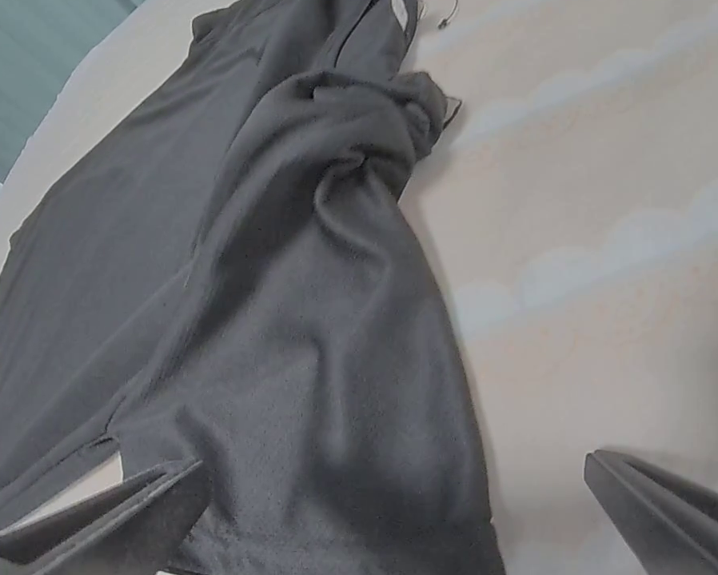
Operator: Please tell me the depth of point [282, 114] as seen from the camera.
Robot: Relative to the camera, point [282, 114] sits at a depth of 14.0 cm.
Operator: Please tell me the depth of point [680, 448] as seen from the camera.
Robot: Relative to the camera, point [680, 448] sits at a depth of 8.2 cm.
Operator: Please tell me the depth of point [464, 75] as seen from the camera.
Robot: Relative to the camera, point [464, 75] sits at a depth of 17.3 cm.
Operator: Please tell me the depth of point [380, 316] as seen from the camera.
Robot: Relative to the camera, point [380, 316] sits at a depth of 12.4 cm.
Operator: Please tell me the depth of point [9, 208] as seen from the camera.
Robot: Relative to the camera, point [9, 208] sits at a depth of 70.8 cm.
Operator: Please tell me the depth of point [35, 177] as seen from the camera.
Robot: Relative to the camera, point [35, 177] sits at a depth of 66.3 cm.
